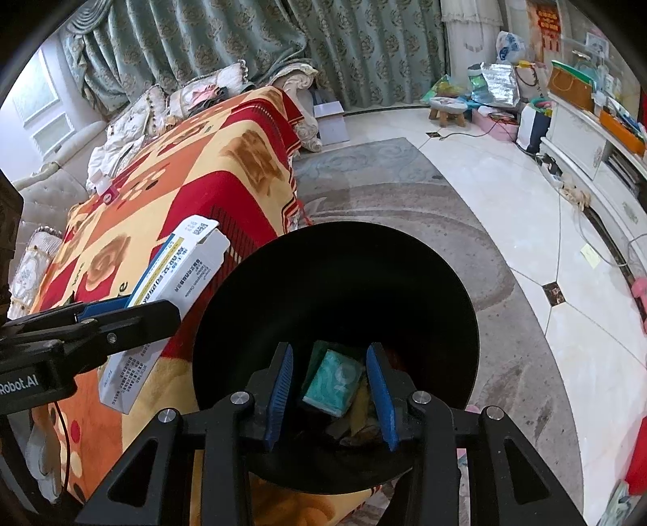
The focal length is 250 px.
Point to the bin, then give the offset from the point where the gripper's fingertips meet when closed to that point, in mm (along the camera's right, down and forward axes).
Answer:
(445, 283), offset (84, -39, 33)

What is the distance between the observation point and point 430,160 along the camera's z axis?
1014 mm

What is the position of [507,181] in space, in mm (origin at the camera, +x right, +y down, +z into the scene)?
(843, -493, 853)

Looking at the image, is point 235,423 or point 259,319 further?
point 259,319

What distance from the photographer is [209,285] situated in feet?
0.704

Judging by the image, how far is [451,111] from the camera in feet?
3.666

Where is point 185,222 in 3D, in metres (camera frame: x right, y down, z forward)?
(-0.087, -0.040, 0.133)

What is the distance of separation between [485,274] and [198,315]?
2.466 ft

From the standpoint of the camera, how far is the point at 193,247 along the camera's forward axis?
11.2cm

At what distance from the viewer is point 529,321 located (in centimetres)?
53.7

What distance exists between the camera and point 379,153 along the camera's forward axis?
110.8cm

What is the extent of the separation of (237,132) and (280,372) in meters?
0.482

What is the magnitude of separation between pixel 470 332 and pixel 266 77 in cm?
177.8

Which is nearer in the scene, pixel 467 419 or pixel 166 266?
pixel 467 419

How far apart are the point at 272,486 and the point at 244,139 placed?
1.742ft

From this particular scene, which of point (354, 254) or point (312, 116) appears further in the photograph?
point (312, 116)

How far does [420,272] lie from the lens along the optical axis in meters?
0.184

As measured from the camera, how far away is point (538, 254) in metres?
0.634
